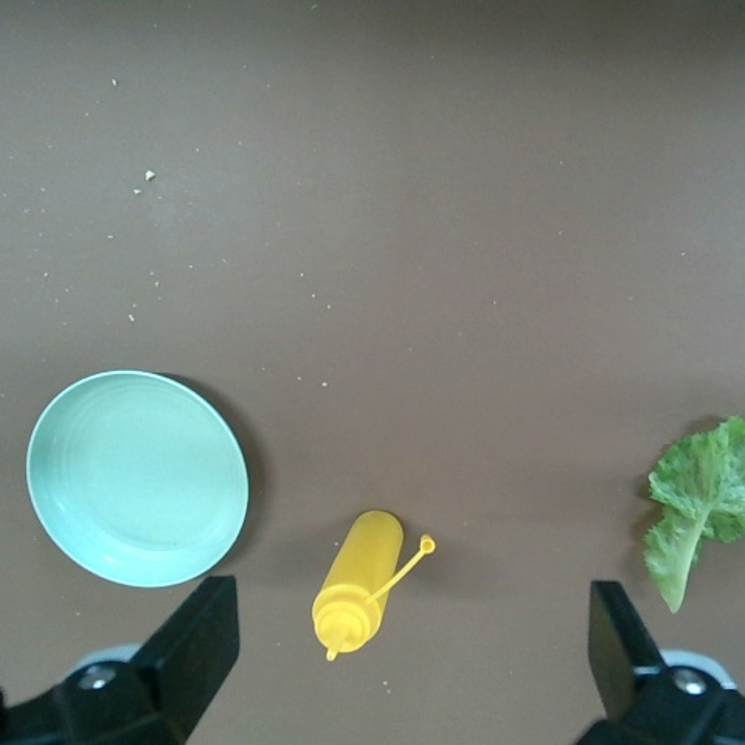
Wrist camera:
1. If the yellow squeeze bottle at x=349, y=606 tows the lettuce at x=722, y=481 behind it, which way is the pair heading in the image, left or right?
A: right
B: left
B
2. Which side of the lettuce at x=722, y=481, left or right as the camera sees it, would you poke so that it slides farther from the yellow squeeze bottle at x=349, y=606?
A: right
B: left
B
